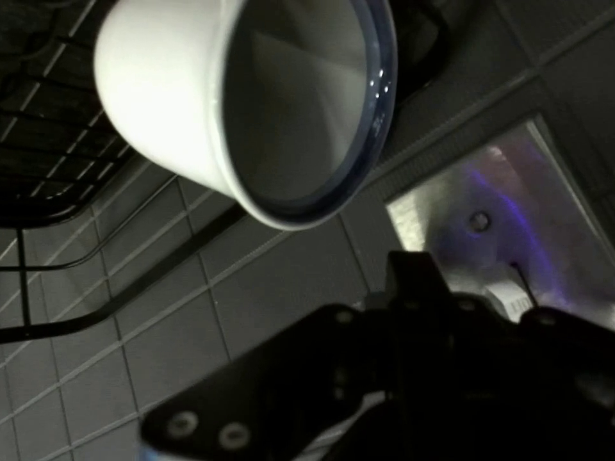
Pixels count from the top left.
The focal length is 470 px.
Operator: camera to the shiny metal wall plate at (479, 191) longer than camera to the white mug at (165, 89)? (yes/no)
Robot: Yes
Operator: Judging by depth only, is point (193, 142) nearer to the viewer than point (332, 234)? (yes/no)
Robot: Yes
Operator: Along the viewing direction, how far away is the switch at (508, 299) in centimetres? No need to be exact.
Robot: ~16 cm
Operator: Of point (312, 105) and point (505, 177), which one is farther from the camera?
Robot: Point (312, 105)
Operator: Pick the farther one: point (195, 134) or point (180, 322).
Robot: Point (180, 322)
